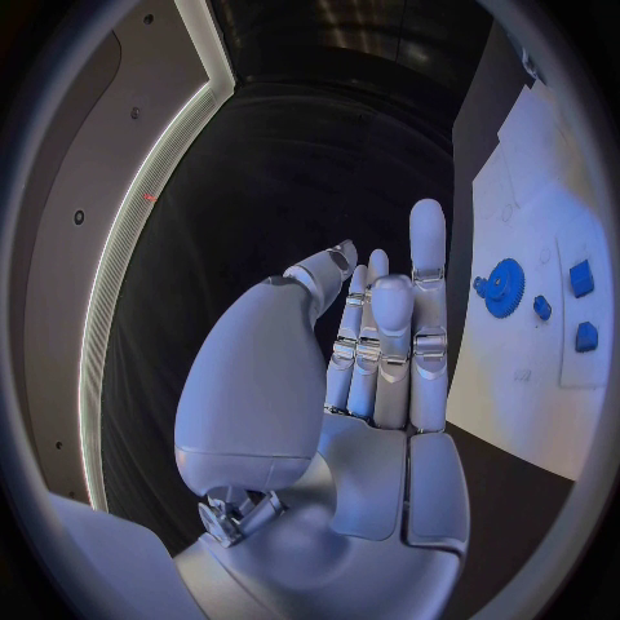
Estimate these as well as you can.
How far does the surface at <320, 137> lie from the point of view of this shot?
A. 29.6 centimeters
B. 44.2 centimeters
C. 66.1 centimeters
C. 66.1 centimeters
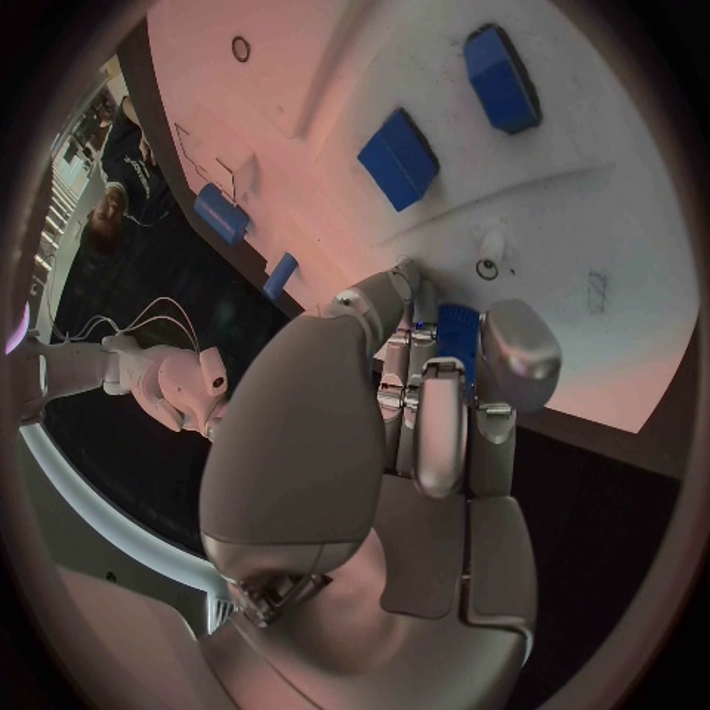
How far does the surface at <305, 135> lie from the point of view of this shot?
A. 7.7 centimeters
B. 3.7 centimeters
A. 7.7 centimeters
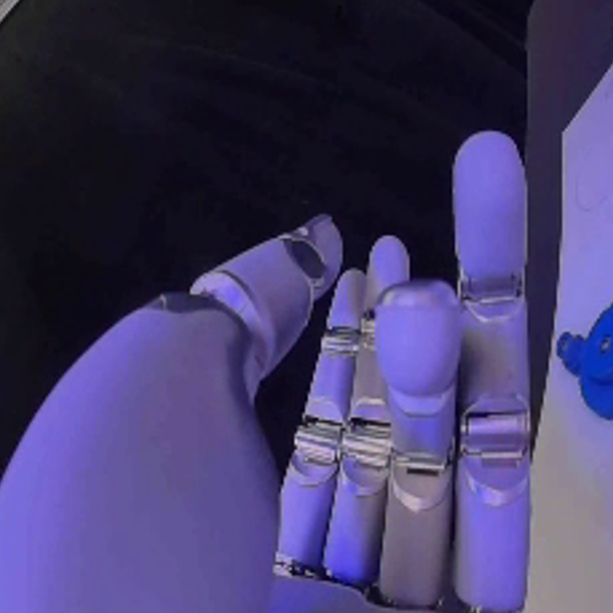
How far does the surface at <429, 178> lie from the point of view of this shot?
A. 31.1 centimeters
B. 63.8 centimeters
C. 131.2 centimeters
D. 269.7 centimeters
B. 63.8 centimeters
